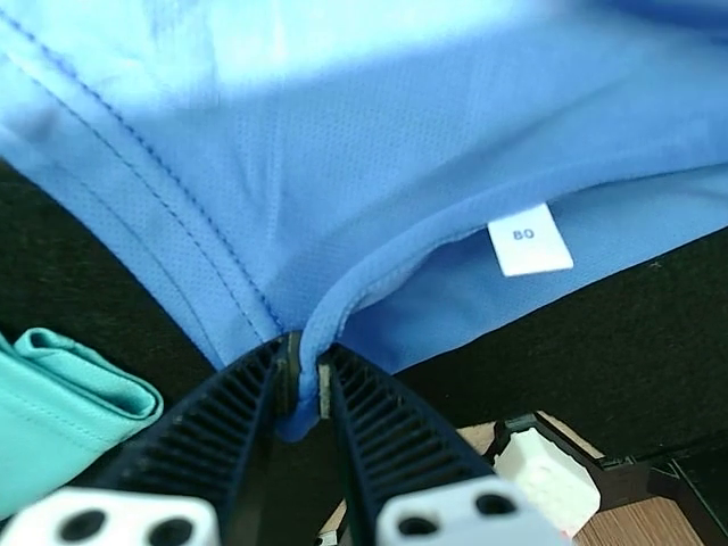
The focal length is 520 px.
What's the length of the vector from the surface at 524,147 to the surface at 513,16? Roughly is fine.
3 cm
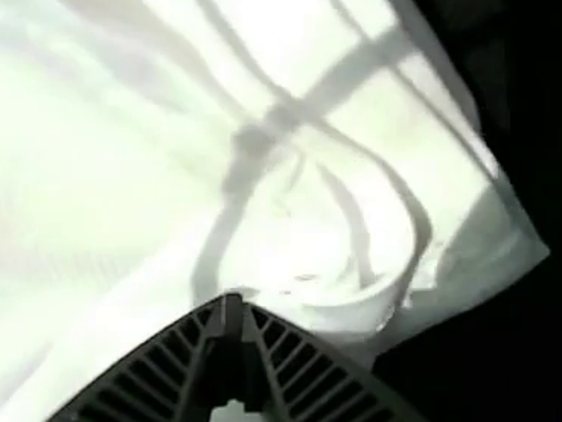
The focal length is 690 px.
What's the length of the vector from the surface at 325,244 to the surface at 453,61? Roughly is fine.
4 cm
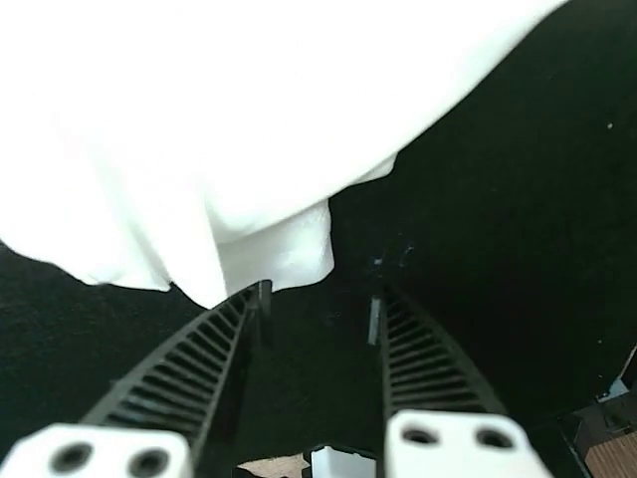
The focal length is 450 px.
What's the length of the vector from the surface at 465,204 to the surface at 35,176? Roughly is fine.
13 cm
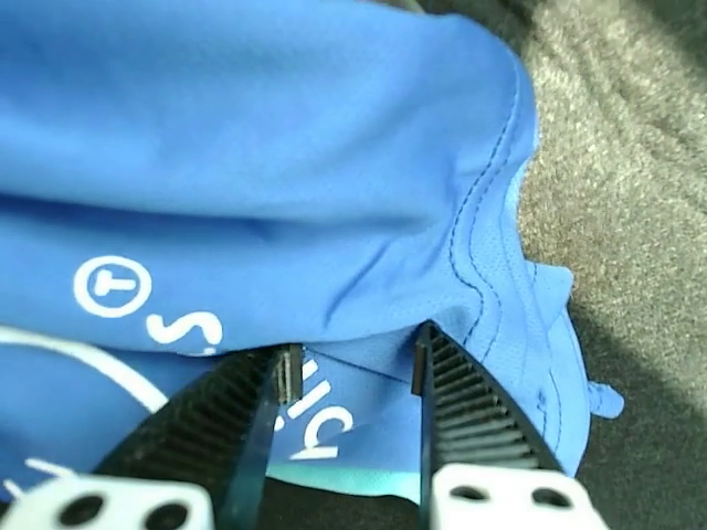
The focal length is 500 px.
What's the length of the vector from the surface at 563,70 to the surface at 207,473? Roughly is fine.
13 cm
